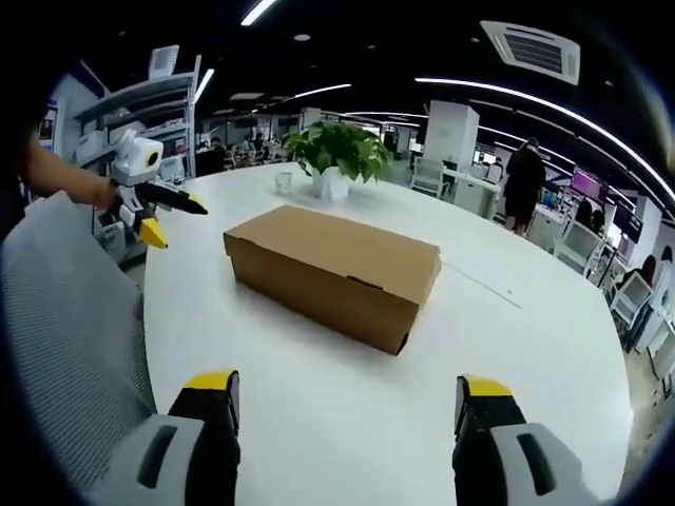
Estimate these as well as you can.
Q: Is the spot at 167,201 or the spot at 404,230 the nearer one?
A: the spot at 167,201
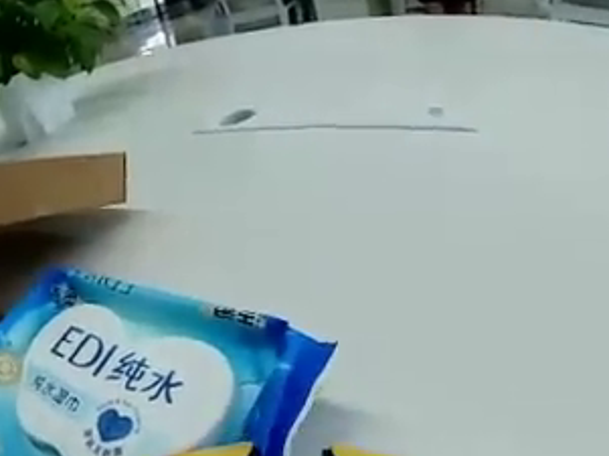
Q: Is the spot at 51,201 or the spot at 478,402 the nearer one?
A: the spot at 478,402
